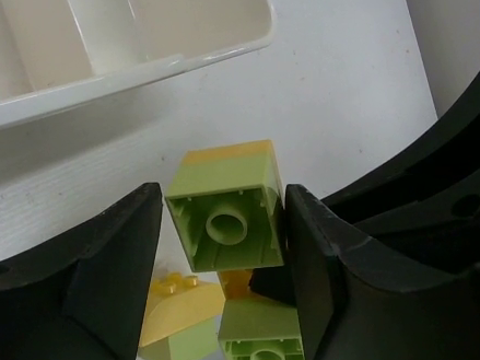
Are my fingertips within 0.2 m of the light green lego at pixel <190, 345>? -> yes
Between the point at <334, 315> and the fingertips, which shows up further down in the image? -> the point at <334, 315>
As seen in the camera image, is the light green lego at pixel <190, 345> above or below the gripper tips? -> below
